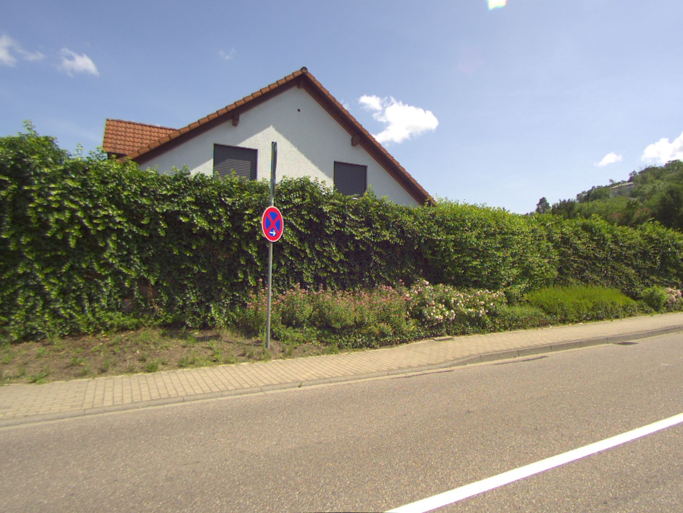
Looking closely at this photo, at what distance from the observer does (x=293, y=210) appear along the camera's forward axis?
889 cm

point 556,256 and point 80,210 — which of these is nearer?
point 80,210

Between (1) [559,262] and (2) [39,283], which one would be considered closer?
(2) [39,283]

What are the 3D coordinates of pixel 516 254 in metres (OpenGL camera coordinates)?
(5.02, 0.07, -11.97)

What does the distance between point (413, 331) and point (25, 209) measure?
7139 mm

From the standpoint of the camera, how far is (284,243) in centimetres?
890

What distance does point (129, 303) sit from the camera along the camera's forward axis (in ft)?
25.1

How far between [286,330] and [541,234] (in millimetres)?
8914

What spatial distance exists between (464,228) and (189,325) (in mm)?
6991

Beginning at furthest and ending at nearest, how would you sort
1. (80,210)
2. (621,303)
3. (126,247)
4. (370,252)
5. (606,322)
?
1. (621,303)
2. (606,322)
3. (370,252)
4. (126,247)
5. (80,210)

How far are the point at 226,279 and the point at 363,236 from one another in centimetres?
313

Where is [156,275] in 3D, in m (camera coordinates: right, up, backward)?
(-3.43, -0.35, -7.83)

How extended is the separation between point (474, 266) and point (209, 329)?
22.1 feet

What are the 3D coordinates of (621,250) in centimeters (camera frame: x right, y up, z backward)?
(1037, 23, -1536)

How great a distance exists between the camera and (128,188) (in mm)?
7383

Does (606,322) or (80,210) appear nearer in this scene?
(80,210)

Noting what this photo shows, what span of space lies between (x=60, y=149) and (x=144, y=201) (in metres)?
1.54

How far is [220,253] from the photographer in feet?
27.3

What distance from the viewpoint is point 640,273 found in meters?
16.1

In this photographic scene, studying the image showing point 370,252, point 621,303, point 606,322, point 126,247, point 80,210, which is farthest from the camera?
point 621,303

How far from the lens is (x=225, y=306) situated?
8382 mm

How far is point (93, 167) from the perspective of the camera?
23.4 ft

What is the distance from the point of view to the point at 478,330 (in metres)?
9.52
